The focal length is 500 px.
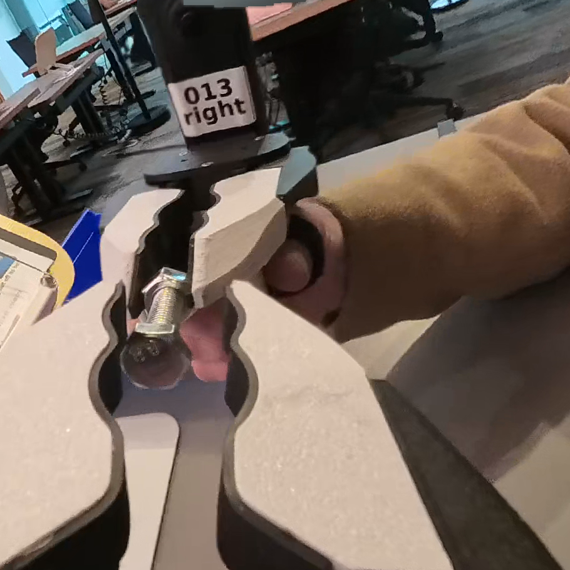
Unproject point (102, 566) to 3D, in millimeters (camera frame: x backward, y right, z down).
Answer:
(-67, -27, 41)

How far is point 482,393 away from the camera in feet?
1.290

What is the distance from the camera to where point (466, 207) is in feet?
1.203

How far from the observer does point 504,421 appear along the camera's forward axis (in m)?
0.372

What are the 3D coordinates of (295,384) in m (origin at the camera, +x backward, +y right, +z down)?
(-0.093, 0.001, 0.018)

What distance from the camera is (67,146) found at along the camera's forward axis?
4287 millimetres

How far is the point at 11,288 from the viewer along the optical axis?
1.101 feet

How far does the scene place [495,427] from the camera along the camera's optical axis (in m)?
0.369

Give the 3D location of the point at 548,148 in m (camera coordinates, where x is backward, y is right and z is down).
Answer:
(-0.397, 0.169, -0.089)

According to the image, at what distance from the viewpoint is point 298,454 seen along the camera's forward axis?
7.8cm

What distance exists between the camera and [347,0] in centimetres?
166.8

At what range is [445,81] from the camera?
2.837 meters
